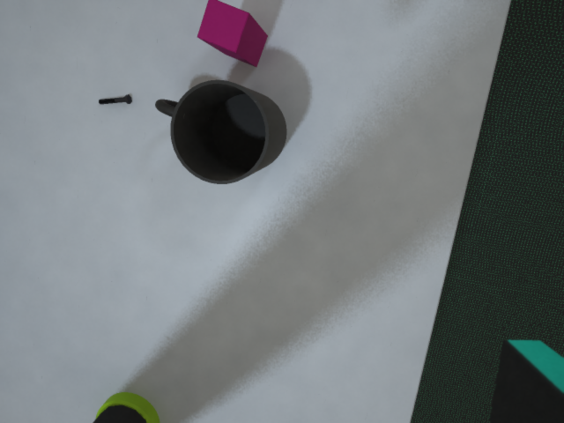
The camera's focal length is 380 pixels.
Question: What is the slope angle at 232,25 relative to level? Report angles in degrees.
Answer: 0°.

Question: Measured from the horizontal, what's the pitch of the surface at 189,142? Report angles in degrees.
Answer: 90°.

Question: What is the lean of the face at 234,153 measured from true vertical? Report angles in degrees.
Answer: 90°.

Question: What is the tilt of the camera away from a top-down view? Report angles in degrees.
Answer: 15°.

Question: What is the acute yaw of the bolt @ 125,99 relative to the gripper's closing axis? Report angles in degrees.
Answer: 6°.

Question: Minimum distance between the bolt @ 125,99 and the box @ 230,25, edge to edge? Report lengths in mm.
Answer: 124 mm.

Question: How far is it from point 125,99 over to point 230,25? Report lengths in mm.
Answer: 179 mm.

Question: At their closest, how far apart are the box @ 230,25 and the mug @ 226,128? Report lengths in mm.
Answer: 26 mm.

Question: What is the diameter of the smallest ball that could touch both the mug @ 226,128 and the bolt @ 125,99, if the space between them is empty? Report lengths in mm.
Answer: 75 mm.

